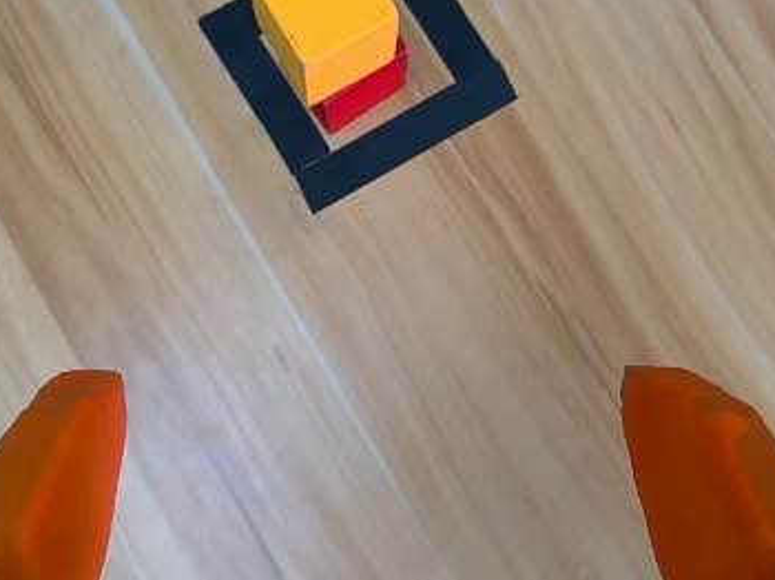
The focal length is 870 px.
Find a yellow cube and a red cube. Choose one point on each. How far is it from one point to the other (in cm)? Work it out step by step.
Yellow cube: at (324, 5), depth: about 30.0 cm
Red cube: at (364, 91), depth: about 35.1 cm
Gap across the image: about 2.1 cm
Depth gap = 35.1 - 30.0 = 5.1 cm
Distance = sqrt(gap across the image^2 + depth gap^2) = sqrt(2.1^2 + 5.1^2) = 5.5 cm
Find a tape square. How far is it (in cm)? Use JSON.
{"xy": [397, 153], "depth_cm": 37.6}
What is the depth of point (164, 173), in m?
0.38
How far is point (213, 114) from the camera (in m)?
0.38
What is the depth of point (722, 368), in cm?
36.6
